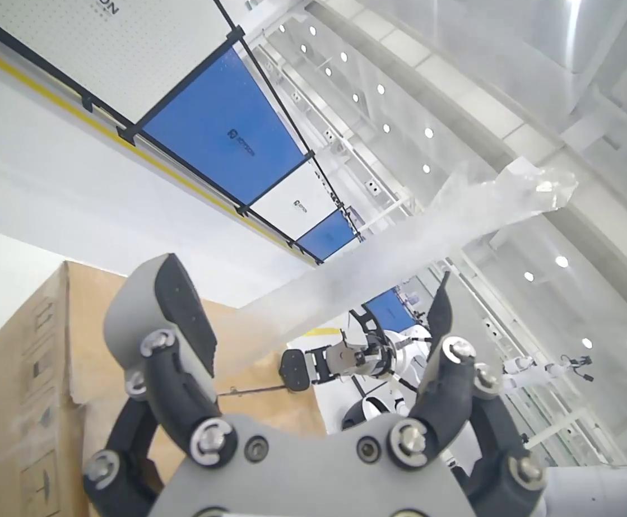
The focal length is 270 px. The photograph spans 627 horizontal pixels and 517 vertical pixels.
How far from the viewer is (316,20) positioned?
587.0 cm

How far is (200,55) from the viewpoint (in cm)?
177.4

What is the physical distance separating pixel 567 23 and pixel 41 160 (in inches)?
214.62

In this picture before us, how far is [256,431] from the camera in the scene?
0.199 ft

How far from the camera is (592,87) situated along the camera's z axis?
10.885ft

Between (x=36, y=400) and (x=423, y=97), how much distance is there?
681.1 centimetres

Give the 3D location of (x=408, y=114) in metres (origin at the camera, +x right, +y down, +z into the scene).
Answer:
(2.095, -3.174, 5.853)

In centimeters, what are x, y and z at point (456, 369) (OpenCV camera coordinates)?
(4.1, 3.2, 7.6)

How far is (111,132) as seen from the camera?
1825 millimetres

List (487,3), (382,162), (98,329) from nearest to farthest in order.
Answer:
(98,329) → (487,3) → (382,162)

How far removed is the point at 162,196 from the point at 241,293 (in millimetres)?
912

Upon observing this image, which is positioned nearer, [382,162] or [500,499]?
[500,499]

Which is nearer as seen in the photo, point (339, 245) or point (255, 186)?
point (255, 186)

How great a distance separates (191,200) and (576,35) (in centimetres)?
499.8

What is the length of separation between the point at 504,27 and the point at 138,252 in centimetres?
560.2

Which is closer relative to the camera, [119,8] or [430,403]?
[430,403]

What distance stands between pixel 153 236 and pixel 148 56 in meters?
1.170

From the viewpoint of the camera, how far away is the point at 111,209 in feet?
4.637

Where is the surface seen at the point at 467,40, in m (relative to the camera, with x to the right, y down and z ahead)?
(2.607, -3.704, 4.328)

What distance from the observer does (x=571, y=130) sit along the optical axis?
390.5cm

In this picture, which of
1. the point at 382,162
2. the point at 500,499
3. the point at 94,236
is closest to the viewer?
the point at 500,499

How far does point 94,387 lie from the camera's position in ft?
0.529

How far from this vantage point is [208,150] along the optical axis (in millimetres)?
2353
